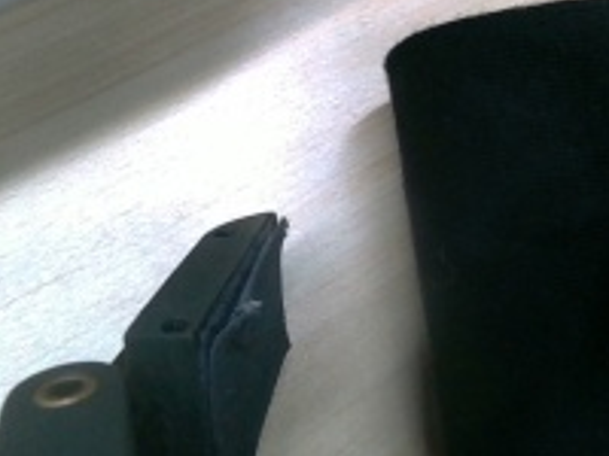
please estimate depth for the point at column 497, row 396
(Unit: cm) 9.5
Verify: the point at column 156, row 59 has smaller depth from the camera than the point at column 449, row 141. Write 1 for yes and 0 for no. 0
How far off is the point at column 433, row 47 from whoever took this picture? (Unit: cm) 9.6
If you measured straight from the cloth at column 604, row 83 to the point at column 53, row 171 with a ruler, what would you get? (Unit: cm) 9.0
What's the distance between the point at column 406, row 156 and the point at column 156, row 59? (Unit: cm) 5.1
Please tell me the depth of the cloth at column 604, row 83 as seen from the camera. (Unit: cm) 9.0
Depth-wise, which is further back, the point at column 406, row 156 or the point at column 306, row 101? point at column 306, row 101
